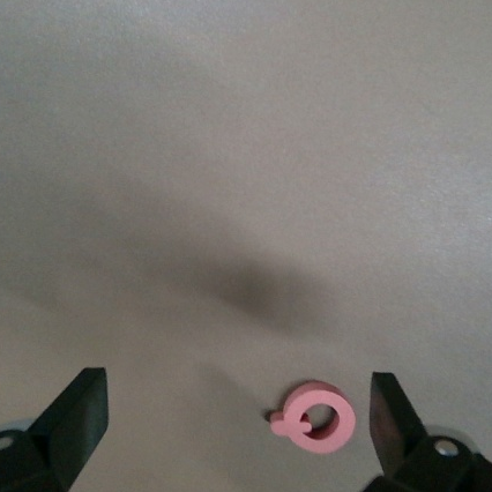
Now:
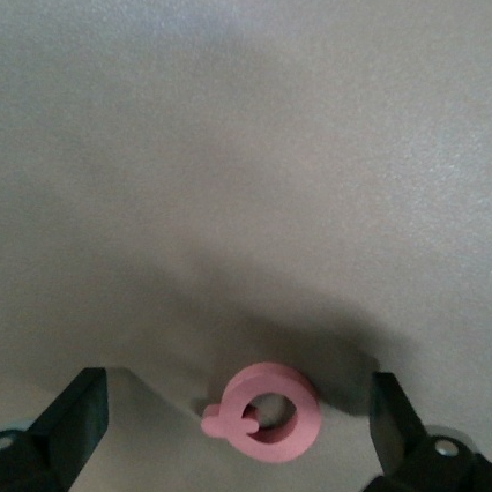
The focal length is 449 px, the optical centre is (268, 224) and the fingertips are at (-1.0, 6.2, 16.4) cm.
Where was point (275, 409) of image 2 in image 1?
[323, 415]
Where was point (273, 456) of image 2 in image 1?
[322, 449]
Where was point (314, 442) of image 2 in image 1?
[350, 438]
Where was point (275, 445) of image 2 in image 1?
[323, 440]
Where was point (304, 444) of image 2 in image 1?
[343, 439]
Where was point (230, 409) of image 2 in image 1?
[291, 415]
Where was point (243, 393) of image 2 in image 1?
[300, 404]
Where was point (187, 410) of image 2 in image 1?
[259, 416]
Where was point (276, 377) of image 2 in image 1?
[324, 392]
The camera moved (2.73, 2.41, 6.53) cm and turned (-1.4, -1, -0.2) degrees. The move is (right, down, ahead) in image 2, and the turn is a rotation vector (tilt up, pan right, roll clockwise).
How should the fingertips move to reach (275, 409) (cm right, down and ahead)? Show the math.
Same point in image 1: (323, 415)
Lens distortion: small
Corrected for the turn = (323, 415) rotated by (1.4, 1, 0.2) degrees = (330, 403)
Shift in x = 330 - 275 = 55 px
Pixels from centre = 330 - 268 = 62 px
Depth = (focal length · move right - pixels from centre · move ahead) / shift = (449 · 2.73 - 62 · 6.53) / 55 = (1225.77 - 404.86) / 55 = 820.91 / 55 = 14.9 cm
Right of the camera = (x - centre x) · depth / focal length = (275 - 268) · 14.9 / 449 = 0.2 cm
Down from the camera = (y - centre y) · depth / focal length = (409 - 224) · 14.9 / 449 = 6.1 cm
Offset = (right, down, depth) - fingertips = (0.2, 6.1, 14.9) - (-1.0, 6.2, 16.4) = (1.2, -0.1, -1.5) cm
Is that point where the fingertips would close? yes
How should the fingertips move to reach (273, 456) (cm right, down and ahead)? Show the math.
Same point in image 1: (322, 449)
Lens distortion: small
Corrected for the turn = (322, 449) rotated by (1.4, 1, 0.2) degrees = (329, 436)
Shift in x = 329 - 273 = 56 px
Pixels from centre = 329 - 268 = 61 px
Depth = (focal length · move right - pixels from centre · move ahead) / shift = (449 · 2.73 - 61 · 6.53) / 56 = (1225.77 - 398.33) / 56 = 827.44 / 56 = 14.8 cm
Right of the camera = (x - centre x) · depth / focal length = (273 - 268) · 14.8 / 449 = 0.2 cm
Down from the camera = (y - centre y) · depth / focal length = (456 - 224) · 14.8 / 449 = 7.6 cm
Offset = (right, down, depth) - fingertips = (0.2, 7.6, 14.8) - (-1.0, 6.2, 16.4) = (1.2, 1.4, -1.6) cm
Is that point where the fingertips would close? maybe
